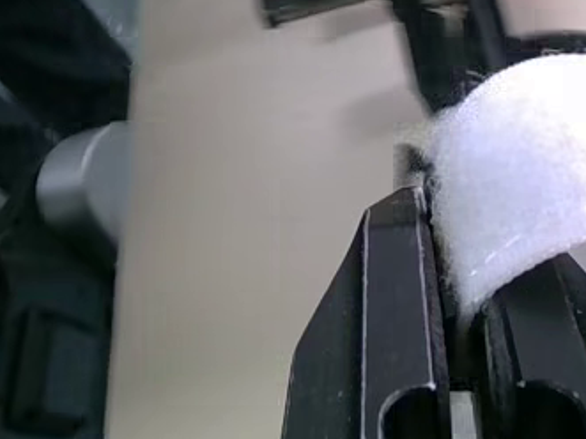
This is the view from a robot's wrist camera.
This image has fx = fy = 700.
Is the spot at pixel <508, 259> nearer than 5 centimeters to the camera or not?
No.
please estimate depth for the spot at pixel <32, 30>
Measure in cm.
Maybe 95 centimeters.
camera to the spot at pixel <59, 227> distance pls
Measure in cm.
Somewhere near 40 centimeters.
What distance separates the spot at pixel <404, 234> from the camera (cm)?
8 centimeters from the camera.
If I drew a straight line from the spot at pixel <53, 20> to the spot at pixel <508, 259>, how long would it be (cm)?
They're about 99 centimeters apart.
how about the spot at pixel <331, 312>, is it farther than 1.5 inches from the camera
Yes.
